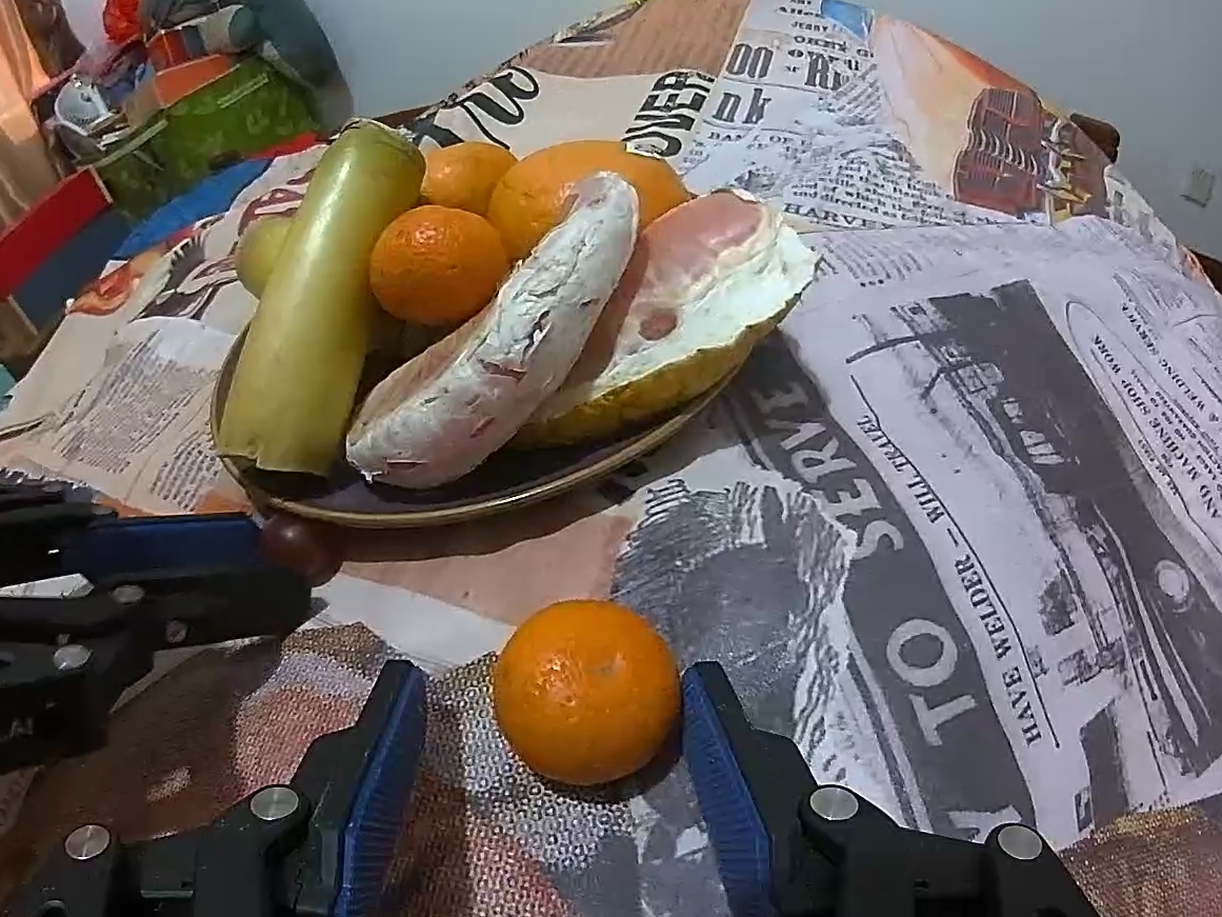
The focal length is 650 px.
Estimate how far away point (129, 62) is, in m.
1.151
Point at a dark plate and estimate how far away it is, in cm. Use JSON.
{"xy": [516, 477], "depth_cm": 15.6}
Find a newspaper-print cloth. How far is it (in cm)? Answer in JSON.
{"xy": [996, 534], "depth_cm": 12.9}
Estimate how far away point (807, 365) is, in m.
0.176
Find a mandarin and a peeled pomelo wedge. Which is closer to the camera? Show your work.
Mandarin: pixel (586, 696), depth: about 10.5 cm
Peeled pomelo wedge: pixel (715, 273), depth: about 14.7 cm
Depths: 10.5 < 14.7
Closer to the camera: mandarin
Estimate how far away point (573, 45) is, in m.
0.431
